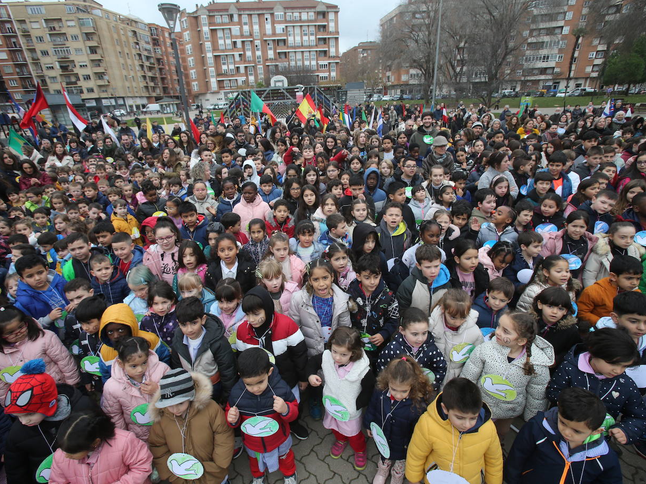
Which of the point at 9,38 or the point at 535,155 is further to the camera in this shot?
the point at 9,38

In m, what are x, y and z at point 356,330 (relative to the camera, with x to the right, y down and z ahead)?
(0.28, 0.75, 2.66)

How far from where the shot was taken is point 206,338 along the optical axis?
2762 millimetres

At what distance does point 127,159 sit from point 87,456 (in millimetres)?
9652

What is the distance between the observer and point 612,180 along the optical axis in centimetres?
597

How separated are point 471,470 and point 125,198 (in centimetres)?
742

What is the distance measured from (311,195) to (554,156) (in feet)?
13.4

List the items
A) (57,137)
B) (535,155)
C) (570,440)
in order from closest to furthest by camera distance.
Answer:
1. (570,440)
2. (535,155)
3. (57,137)

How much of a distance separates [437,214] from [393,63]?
39.9m

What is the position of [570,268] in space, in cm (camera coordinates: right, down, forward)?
(270, 29, 346)

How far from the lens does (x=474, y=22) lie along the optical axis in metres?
28.7

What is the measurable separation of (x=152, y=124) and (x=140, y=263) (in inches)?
554

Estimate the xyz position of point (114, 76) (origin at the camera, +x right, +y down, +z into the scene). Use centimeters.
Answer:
(-4132, -3277, 6281)

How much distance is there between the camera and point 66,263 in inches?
161

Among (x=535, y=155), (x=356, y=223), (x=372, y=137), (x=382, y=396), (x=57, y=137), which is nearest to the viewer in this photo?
(x=382, y=396)

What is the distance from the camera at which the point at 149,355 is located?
268cm

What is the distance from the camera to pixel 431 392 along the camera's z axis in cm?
251

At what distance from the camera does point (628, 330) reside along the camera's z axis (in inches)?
100

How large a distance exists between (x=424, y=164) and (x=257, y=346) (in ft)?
19.0

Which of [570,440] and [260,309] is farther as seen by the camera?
[260,309]

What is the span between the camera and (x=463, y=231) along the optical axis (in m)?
4.36

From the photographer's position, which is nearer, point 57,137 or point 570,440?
point 570,440

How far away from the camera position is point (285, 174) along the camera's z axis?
6753mm
